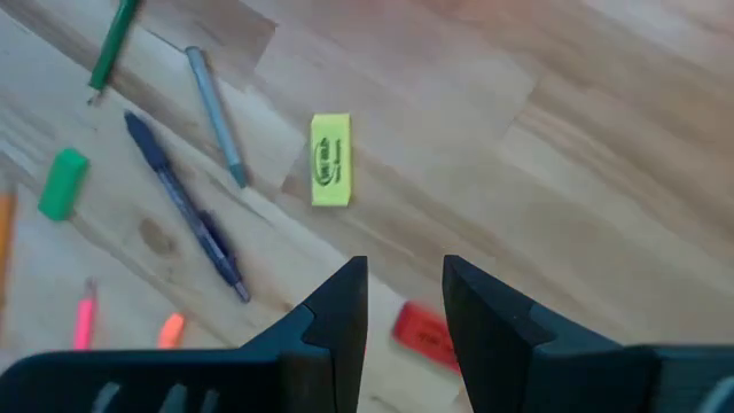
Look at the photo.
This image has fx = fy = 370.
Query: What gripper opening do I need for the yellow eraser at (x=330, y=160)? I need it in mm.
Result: 23mm
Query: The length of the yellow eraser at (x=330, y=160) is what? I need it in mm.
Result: 50mm
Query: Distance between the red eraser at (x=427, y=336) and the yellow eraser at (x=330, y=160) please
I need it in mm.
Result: 106mm
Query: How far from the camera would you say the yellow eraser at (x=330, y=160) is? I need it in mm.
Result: 200mm
